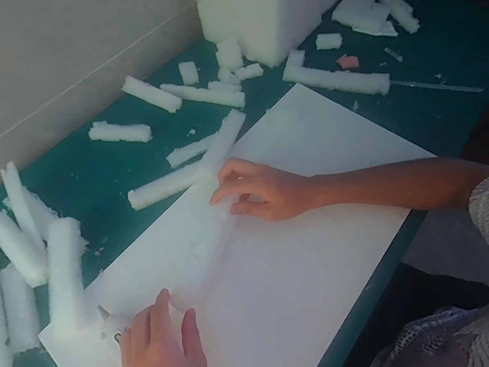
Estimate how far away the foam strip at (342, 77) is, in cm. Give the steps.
Edges: (286, 63), (390, 86)
Actual size ≈ 22.1 cm
Size in the image = √((390 − 286)² + (86 − 63)²) = 107 px
Focal length ≈ 260 px
Distance from the camera = focal length × actual size / size in the image = 260 × 22.1 / 107 = 53.7 cm
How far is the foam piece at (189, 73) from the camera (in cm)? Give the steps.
Edges: (185, 61), (192, 85)
Actual size ≈ 5.3 cm
Size in the image = √((192 − 185)² + (85 − 61)²) = 25 px
Distance from the camera = focal length × actual size / size in the image = 260 × 5.3 / 25 = 55.1 cm
